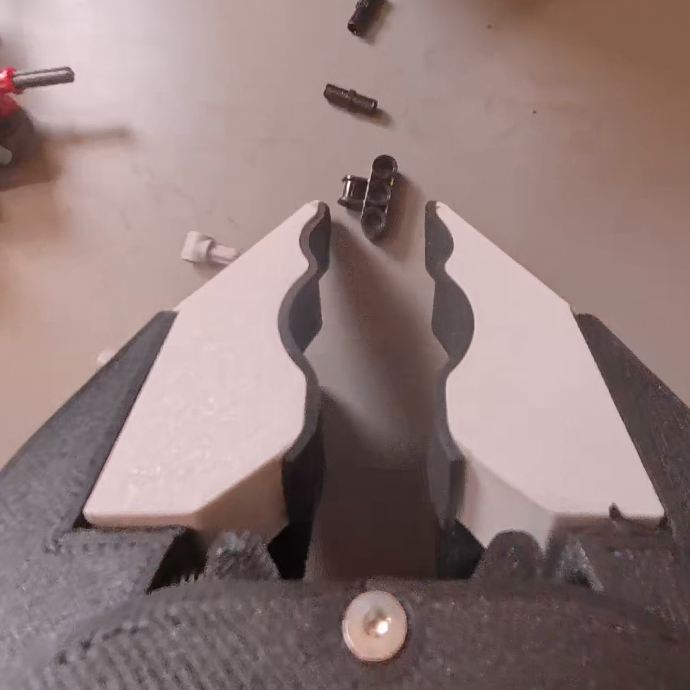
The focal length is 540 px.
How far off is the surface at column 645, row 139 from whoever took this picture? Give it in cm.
14.6 centimeters
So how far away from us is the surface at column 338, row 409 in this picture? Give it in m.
0.151 meters
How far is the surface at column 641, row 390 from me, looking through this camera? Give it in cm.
8.0 centimeters
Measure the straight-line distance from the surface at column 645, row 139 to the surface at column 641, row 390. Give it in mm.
105 millimeters
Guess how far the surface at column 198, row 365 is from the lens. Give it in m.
0.087 meters
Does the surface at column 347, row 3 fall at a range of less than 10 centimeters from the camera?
no
